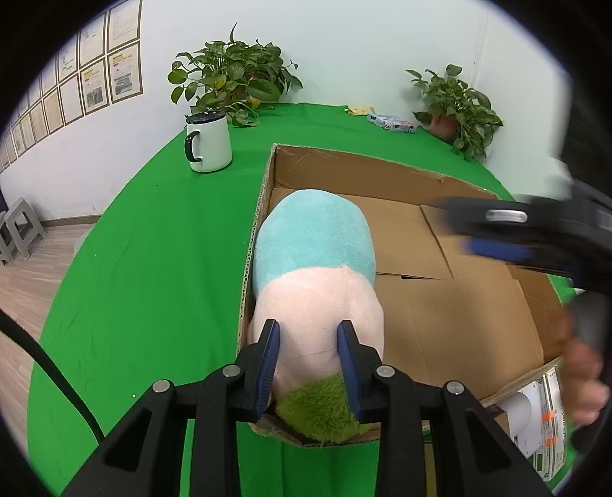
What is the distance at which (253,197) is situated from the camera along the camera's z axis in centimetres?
34.8

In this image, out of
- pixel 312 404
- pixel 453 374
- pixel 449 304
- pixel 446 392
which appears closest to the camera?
pixel 446 392

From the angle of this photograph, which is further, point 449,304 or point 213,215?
point 213,215

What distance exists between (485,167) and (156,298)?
1137 millimetres

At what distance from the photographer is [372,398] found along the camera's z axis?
68 millimetres

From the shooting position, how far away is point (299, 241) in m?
0.145

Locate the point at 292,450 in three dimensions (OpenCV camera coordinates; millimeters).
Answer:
(-13, 152, 147)

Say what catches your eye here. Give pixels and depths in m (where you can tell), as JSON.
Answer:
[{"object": "white labelled package", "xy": [543, 413]}, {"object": "plush toy", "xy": [314, 275], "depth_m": 0.130}, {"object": "white mug", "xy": [209, 140], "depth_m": 0.346}, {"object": "open cardboard box", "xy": [451, 329], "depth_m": 0.225}, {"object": "green tablecloth", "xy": [153, 249], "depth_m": 0.260}]

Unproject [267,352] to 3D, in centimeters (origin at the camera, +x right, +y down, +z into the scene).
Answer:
(-1.7, 3.6, 9.1)

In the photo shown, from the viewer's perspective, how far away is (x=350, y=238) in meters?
0.152

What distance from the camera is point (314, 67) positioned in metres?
0.725

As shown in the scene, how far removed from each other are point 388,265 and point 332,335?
18.8cm

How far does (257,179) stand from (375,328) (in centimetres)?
34.4

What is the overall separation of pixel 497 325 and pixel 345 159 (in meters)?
0.323

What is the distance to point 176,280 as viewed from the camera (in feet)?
0.776

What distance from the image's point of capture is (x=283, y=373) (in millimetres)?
110

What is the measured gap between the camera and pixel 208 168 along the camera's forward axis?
0.385 meters

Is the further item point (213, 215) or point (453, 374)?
point (213, 215)
